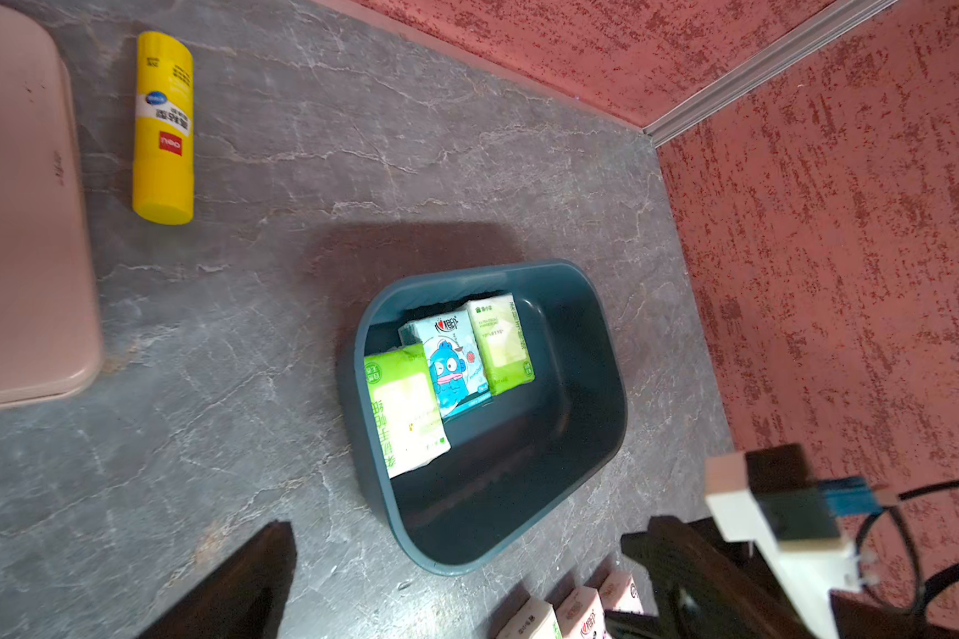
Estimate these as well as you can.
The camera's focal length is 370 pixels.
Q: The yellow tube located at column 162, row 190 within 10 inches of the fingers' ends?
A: Yes.
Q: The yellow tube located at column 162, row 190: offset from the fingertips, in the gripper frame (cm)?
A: Left 15.9 centimetres; up 6.1 centimetres; forward 13.8 centimetres.
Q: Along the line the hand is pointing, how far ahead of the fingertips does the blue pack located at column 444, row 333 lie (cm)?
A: Approximately 17.9 centimetres.
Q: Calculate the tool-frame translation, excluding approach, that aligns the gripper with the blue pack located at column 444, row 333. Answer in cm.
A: Left 1.9 centimetres; down 3.9 centimetres.
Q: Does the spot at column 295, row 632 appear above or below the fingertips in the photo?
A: Below.
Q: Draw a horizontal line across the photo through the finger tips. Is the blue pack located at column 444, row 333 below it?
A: No.
